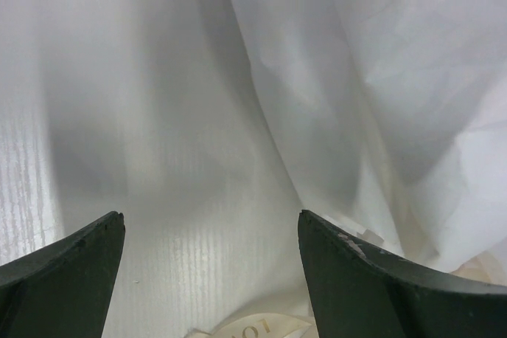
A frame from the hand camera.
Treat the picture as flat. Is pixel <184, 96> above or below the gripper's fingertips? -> In the picture, pixel <184, 96> is above the gripper's fingertips.
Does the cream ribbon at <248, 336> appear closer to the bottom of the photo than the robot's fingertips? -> Yes.
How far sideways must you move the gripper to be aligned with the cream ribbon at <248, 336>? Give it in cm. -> For the cream ribbon at <248, 336>: 2.3 centimetres to the right.
